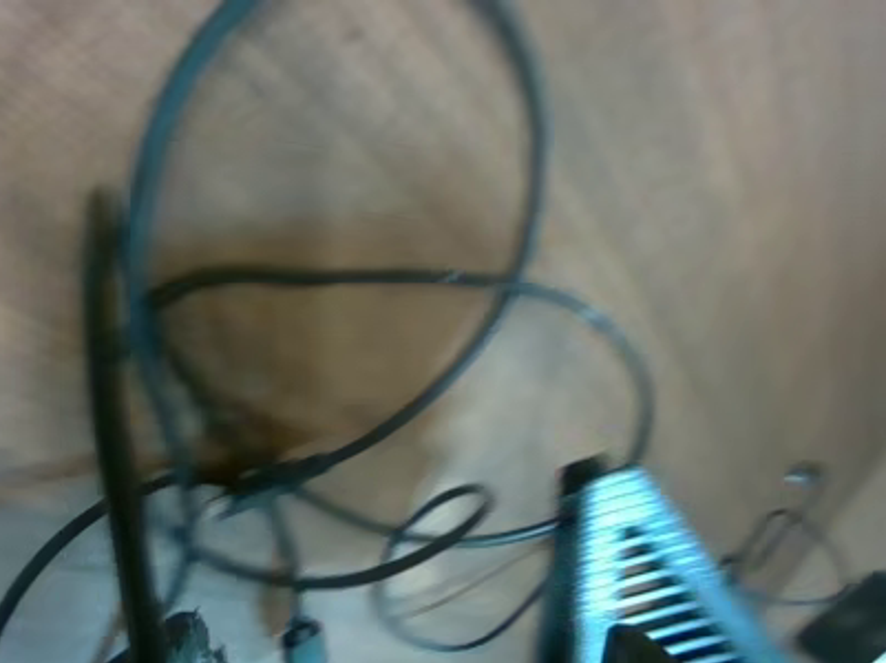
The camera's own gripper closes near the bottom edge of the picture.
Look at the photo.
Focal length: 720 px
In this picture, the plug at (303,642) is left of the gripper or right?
left
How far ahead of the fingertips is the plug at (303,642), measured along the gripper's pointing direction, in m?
0.122
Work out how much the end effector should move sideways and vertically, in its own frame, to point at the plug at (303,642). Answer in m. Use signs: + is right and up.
[-0.039, -0.119]
